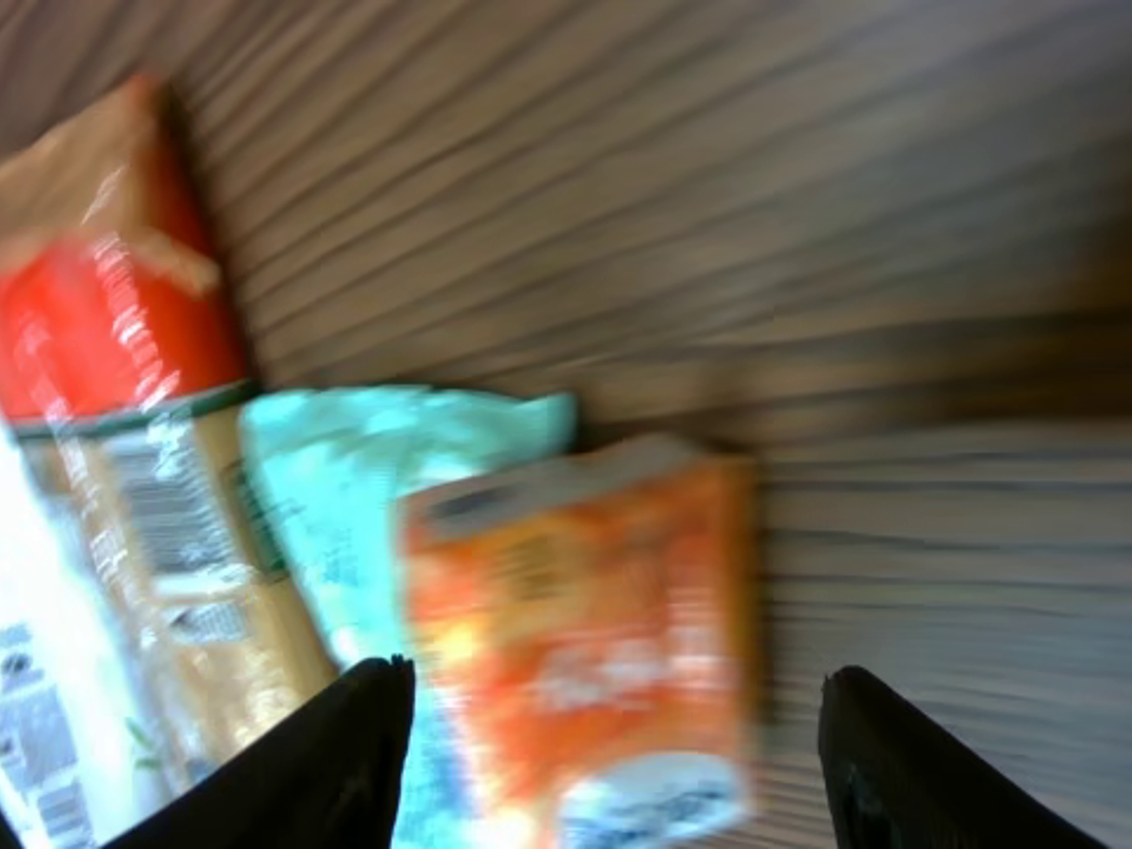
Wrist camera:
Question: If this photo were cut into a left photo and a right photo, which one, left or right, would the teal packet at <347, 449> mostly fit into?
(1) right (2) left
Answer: 2

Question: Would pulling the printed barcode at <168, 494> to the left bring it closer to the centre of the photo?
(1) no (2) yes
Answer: 1

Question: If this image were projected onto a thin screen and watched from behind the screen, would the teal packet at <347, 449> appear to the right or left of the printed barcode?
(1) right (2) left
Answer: 2

